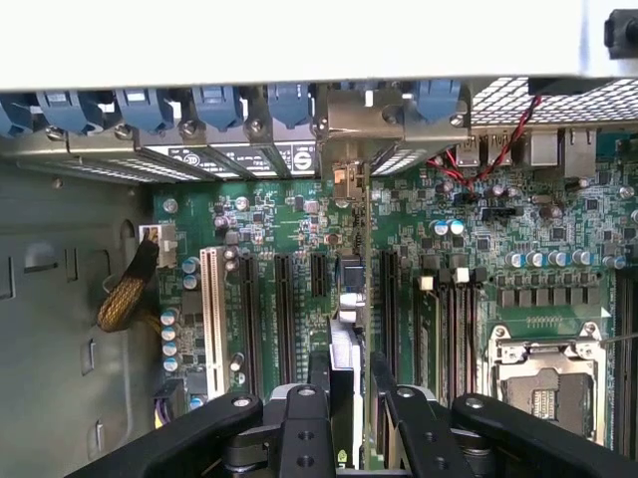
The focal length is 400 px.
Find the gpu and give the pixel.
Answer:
(346, 335)

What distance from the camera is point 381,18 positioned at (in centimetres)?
7.7

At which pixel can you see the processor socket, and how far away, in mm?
[543, 383], 236 mm

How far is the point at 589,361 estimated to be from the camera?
23.3 centimetres

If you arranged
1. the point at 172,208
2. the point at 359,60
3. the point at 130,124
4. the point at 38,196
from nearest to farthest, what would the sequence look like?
1. the point at 359,60
2. the point at 130,124
3. the point at 38,196
4. the point at 172,208

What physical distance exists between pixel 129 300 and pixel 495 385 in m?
0.209

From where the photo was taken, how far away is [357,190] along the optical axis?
17.7 cm

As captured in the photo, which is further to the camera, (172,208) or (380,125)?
(172,208)

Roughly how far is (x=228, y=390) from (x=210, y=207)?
0.109 metres

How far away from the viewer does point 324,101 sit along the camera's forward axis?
0.117m

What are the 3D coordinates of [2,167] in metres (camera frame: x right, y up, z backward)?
(-0.103, 0.025, -0.127)

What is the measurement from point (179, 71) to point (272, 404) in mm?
93

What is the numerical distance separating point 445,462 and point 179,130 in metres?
0.109

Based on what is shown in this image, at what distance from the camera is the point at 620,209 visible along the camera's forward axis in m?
0.232

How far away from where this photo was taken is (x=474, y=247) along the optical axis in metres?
0.232

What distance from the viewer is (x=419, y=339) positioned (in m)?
0.235

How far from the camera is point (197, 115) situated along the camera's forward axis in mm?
107

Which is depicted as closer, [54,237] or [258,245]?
[54,237]

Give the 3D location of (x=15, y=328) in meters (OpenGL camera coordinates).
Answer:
(-0.103, -0.029, -0.132)
